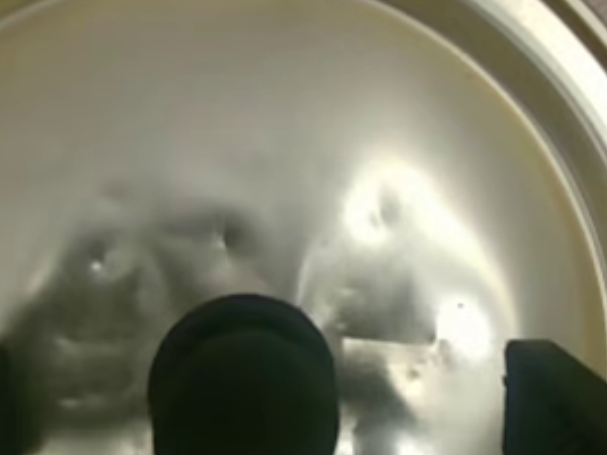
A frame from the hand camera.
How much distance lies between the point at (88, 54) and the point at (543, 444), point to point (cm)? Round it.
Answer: 9 centimeters
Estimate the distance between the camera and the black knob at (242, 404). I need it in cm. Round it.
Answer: 12 centimeters
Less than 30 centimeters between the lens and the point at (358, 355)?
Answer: yes
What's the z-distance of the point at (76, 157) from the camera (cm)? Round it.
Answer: 13 centimeters
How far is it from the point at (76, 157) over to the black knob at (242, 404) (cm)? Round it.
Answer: 5 centimeters
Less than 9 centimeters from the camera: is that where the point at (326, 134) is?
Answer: no
